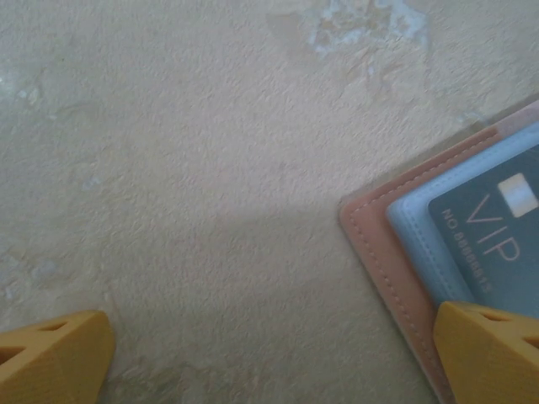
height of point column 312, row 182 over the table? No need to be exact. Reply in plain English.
Relative to the table, the height of point column 312, row 182 is 0 mm.

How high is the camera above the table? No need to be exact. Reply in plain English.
The lens's height over the table is 102 mm.

